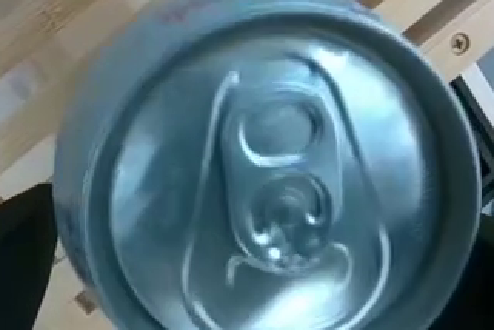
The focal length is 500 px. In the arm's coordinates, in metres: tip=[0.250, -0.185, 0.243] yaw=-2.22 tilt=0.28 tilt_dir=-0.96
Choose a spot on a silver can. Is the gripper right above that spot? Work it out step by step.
Silver can: pixel (267, 179)
Where the gripper would land: (232, 209)
Gap right in the picture ~ 0.000 m
Gap up in the picture ~ 0.014 m
Picture right, in the arm's axes = (cos(yaw), sin(yaw)) = (cos(-2.22), sin(-2.22)) = (-0.605, -0.797)
Picture up, in the arm's axes = (-sin(yaw), cos(yaw)) = (0.797, -0.605)
Move = gap right * picture right + gap up * picture up = 0.000 * (-0.605, -0.797) + 0.014 * (0.797, -0.605) = (0.011, -0.008) m
Goal = tip + move = (0.250, -0.185) + (0.011, -0.008) = (0.261, -0.193) m
Length of the move = sqrt(0.011**2 + (-0.008)**2) = 0.014 m
Lined up (within 0.02 m)? 0.014 < 0.02, so yes
